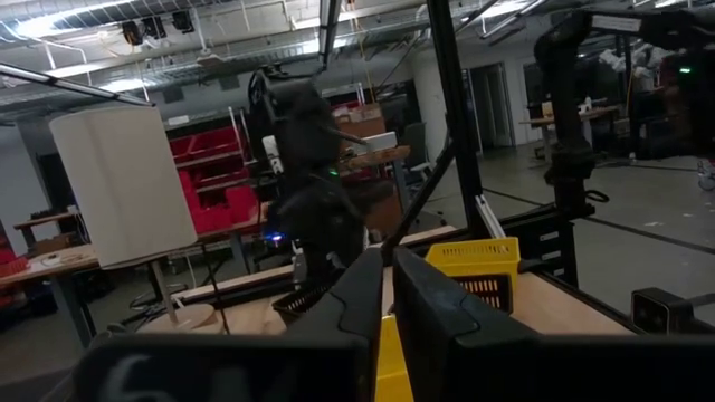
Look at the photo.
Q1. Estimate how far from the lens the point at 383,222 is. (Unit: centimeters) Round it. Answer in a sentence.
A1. The range from the camera to the point at 383,222 is 254 centimeters.

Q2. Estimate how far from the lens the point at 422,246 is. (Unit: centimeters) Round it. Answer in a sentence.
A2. The range from the camera to the point at 422,246 is 83 centimeters.

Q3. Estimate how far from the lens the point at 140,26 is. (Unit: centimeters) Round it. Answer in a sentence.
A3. The range from the camera to the point at 140,26 is 355 centimeters.

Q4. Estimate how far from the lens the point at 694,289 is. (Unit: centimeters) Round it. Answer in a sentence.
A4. The range from the camera to the point at 694,289 is 193 centimeters.

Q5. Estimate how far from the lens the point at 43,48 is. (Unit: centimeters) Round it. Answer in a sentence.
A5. The range from the camera to the point at 43,48 is 350 centimeters.

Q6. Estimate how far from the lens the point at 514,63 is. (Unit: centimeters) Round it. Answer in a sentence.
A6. The range from the camera to the point at 514,63 is 472 centimeters.

